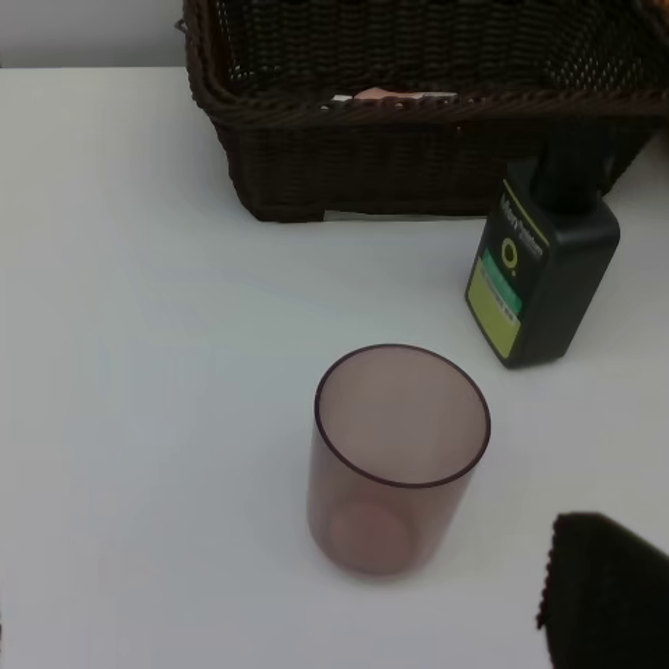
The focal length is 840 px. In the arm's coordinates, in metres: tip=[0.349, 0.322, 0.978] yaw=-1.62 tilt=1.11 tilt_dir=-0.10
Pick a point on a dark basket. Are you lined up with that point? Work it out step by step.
Dark basket: at (421, 126)
Spot straight below the gripper: below the picture
Gap right in the picture ≈ 0.110 m
Gap up in the picture ≈ 0.333 m
Picture right, in the arm's axes = (cos(yaw), sin(yaw)) = (cos(-1.62), sin(-1.62)) = (-0.049, -0.999)
Picture up, in the arm's axes = (-sin(yaw), cos(yaw)) = (0.999, -0.049)
Move = gap right × picture right + gap up × picture up = 0.110 × (-0.049, -0.999) + 0.333 × (0.999, -0.049) = (0.327, -0.126) m
Goal = tip + move = (0.349, 0.322) + (0.327, -0.126) = (0.676, 0.196) m
Length of the move = √(0.327² + (-0.126)²) = 0.350 m
Lined up (within 0.02 m)? 0.350 ≥ 0.02, so no
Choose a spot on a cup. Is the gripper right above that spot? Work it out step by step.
Cup: at (397, 457)
Spot straight below the gripper: below the picture
Gap right in the picture ≈ 0.088 m
Gap up in the picture ≈ 0.156 m
Picture right, in the arm's axes = (cos(yaw), sin(yaw)) = (cos(-1.62), sin(-1.62)) = (-0.049, -0.999)
Picture up, in the arm's axes = (-sin(yaw), cos(yaw)) = (0.999, -0.049)
Move = gap right × picture right + gap up × picture up = 0.088 × (-0.049, -0.999) + 0.156 × (0.999, -0.049) = (0.152, -0.096) m
Goal = tip + move = (0.349, 0.322) + (0.152, -0.096) = (0.501, 0.226) m
Length of the move = √(0.152² + (-0.096)²) = 0.180 m
Lined up (within 0.02 m)? 0.180 ≥ 0.02, so no
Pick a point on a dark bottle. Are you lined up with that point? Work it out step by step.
Dark bottle: at (541, 272)
Spot straight below the gripper: below the picture
Gap right in the picture ≈ 0.153 m
Gap up in the picture ≈ 0.227 m
Picture right, in the arm's axes = (cos(yaw), sin(yaw)) = (cos(-1.62), sin(-1.62)) = (-0.049, -0.999)
Picture up, in the arm's axes = (-sin(yaw), cos(yaw)) = (0.999, -0.049)
Move = gap right × picture right + gap up × picture up = 0.153 × (-0.049, -0.999) + 0.227 × (0.999, -0.049) = (0.219, -0.164) m
Goal = tip + move = (0.349, 0.322) + (0.219, -0.164) = (0.568, 0.158) m
Length of the move = √(0.219² + (-0.164)²) = 0.274 m
Lined up (within 0.02 m)? 0.274 ≥ 0.02, so no
